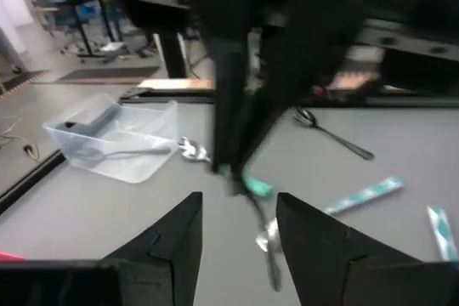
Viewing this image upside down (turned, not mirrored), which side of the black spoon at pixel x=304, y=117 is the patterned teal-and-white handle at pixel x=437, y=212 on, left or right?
Left.

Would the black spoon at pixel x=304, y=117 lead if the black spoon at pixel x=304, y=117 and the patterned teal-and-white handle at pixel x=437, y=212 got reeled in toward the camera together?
No.

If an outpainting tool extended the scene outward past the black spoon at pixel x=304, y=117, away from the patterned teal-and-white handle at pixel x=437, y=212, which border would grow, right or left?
Left.

